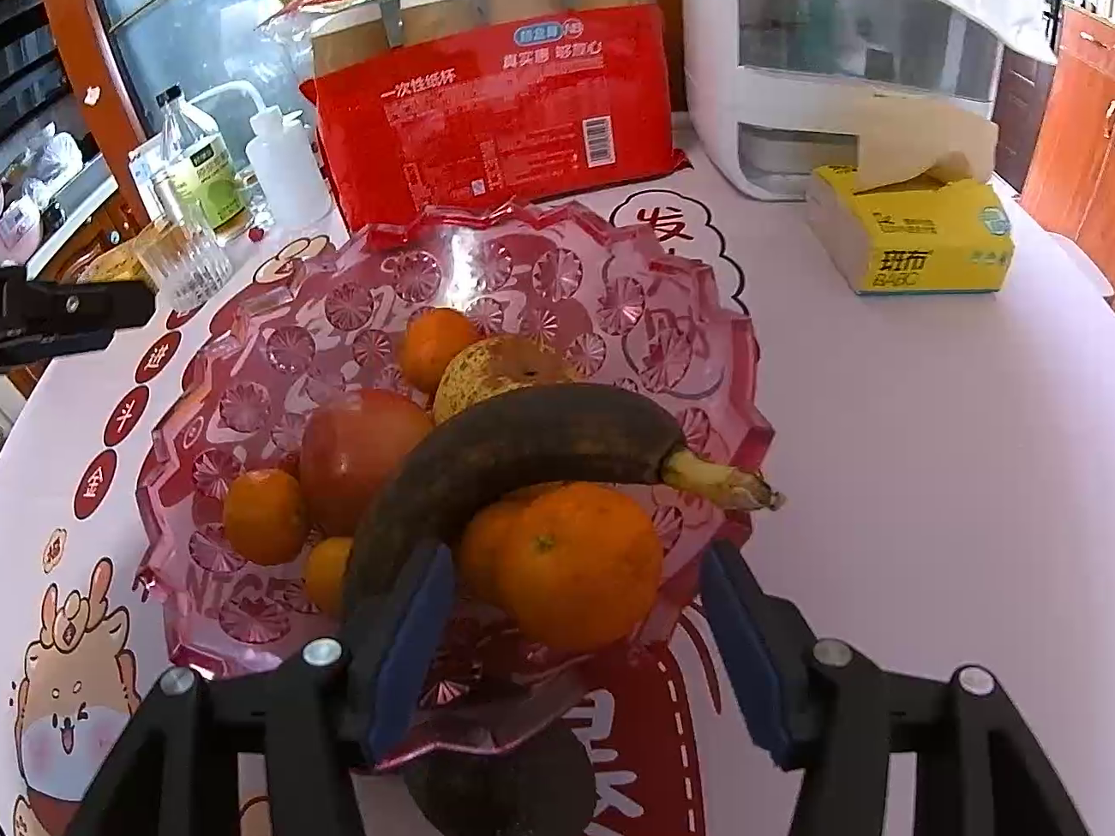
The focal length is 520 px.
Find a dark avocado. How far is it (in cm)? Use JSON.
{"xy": [510, 787], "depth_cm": 12.1}
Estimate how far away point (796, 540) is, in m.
0.21
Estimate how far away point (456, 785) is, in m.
0.12
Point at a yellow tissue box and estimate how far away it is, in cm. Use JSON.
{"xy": [913, 235], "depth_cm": 26.1}
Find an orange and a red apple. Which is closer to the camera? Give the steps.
Orange: pixel (578, 564), depth ~ 12.4 cm
Red apple: pixel (364, 453), depth ~ 18.8 cm
Compare the depths: 12.4 < 18.8
Answer: orange
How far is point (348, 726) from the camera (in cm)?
6.1
